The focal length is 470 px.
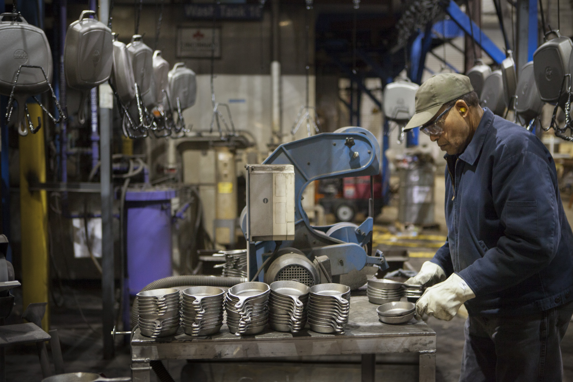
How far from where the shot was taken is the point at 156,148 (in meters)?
6.91

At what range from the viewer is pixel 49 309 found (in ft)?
12.8

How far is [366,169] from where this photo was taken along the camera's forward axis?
2.46m

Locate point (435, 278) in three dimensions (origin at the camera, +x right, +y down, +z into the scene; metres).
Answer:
(0.69, 0.40, 2.17)

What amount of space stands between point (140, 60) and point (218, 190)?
3.15 meters

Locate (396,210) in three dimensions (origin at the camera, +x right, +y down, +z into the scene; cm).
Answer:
(281, 50, 1205)

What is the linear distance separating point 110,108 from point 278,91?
155 inches

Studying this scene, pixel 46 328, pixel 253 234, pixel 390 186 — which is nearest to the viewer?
pixel 253 234

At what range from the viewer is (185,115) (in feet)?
23.9

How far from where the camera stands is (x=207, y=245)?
6.43 meters

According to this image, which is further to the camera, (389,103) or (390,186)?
(390,186)

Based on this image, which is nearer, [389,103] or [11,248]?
[11,248]

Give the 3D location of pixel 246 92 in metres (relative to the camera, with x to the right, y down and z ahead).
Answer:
(-0.63, -1.55, 7.37)

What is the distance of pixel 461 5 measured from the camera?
7.02 metres

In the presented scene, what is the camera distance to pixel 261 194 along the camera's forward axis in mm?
2100

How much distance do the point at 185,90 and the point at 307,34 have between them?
7.24 ft

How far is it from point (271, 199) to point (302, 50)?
5.71m

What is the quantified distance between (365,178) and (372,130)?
9.34 m

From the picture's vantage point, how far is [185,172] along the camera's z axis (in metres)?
6.67

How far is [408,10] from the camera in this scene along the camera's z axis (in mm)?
6871

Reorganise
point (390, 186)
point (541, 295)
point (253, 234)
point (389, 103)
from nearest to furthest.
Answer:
point (541, 295), point (253, 234), point (389, 103), point (390, 186)

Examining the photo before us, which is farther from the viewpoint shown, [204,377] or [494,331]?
[204,377]

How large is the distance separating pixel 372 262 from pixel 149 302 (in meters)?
1.23
